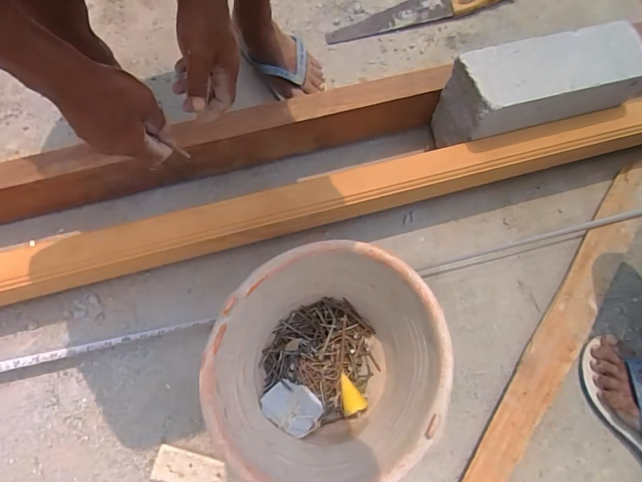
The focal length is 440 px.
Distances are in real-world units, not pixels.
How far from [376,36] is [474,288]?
1.746 ft

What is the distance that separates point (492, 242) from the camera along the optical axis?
2.454 ft

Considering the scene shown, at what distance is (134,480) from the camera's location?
2.054 feet

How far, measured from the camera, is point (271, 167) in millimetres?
794

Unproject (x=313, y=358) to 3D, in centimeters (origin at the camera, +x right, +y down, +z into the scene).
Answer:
(-1.0, 17.4, 66.3)

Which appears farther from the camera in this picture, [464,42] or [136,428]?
[464,42]

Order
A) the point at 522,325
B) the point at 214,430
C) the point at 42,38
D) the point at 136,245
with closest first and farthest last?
the point at 42,38
the point at 214,430
the point at 136,245
the point at 522,325

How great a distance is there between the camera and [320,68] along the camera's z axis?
32.86 inches

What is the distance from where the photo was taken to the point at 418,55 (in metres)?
0.88

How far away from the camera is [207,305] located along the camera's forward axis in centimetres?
68.7

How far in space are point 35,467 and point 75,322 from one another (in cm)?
20.0

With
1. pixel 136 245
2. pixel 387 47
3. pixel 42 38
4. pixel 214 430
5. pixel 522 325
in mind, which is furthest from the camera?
pixel 387 47

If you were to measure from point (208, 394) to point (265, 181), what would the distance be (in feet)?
1.33

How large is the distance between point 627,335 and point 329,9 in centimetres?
81.7

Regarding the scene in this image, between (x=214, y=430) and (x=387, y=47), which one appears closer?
(x=214, y=430)

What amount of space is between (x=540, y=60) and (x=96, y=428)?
2.756 feet

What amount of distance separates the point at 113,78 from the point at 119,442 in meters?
0.51

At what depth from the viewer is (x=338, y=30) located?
0.88m

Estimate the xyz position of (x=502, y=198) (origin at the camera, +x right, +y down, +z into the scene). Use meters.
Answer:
(0.332, -0.078, 0.802)

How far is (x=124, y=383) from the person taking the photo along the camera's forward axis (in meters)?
0.67

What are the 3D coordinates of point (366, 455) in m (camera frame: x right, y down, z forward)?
(0.054, 0.253, 0.528)

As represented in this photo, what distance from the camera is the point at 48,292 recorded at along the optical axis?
2.285ft

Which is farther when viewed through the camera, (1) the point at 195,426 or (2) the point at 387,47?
(2) the point at 387,47
